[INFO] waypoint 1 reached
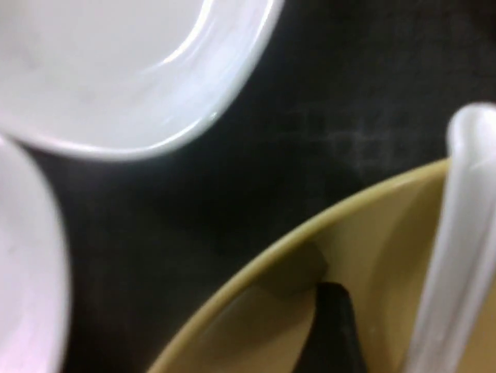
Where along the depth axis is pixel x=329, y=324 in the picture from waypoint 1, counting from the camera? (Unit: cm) About 8.9cm
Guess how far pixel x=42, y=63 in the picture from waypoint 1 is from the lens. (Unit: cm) About 17.2cm
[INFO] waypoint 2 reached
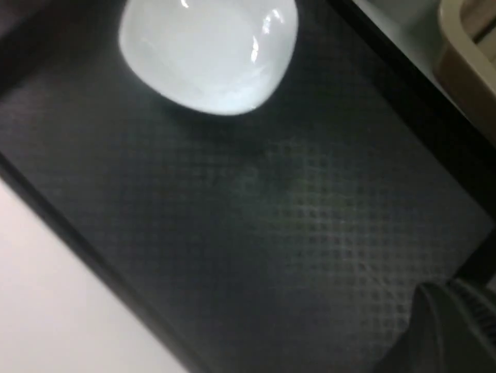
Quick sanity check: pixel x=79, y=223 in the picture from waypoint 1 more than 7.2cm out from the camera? Yes
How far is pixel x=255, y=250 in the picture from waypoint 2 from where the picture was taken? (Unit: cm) About 36.8cm
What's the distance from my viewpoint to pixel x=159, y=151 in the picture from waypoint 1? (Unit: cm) About 14.9cm
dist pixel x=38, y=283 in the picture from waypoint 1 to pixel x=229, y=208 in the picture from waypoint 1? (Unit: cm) About 7.0cm
